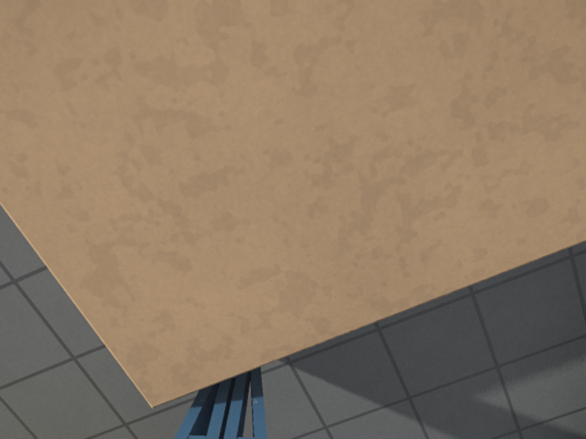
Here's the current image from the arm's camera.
I'm aiming for the surface at [491, 340]: left or right from here? -> right
The surface at [473, 339]: nearer than 0.03 metres to the end effector's fingertips? -> no
Operator question: is the surface at [577, 348] on the right of the gripper? -> yes
